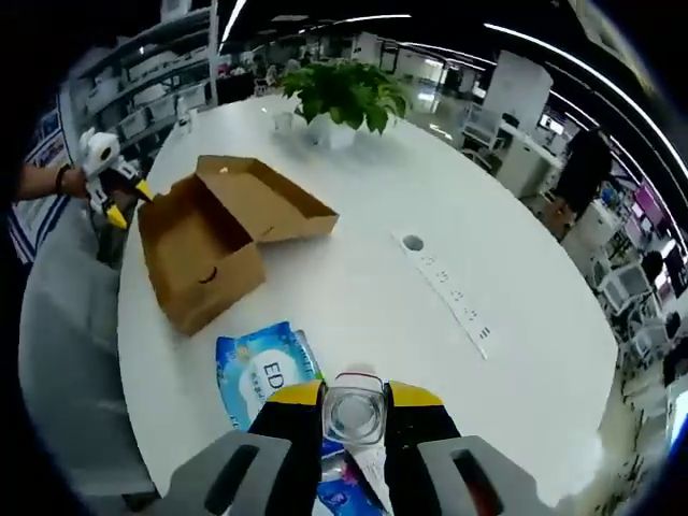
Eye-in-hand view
**Question:** From this vantage point, how far off is the point at 289,135? I need it in meters. Number only.
**Answer:** 0.672

**Question:** Straight-line distance, the point at 316,88 to the point at 477,354? I need it in meters. Number only.
**Answer:** 0.692

**Question:** Where along the depth axis is the point at 504,176, counting from the camera? I need it in meters. Number only.
**Answer:** 2.258

**Question:** Estimate the distance between the camera and the point at 330,248. I need it in meters. Number only.
**Answer:** 0.396

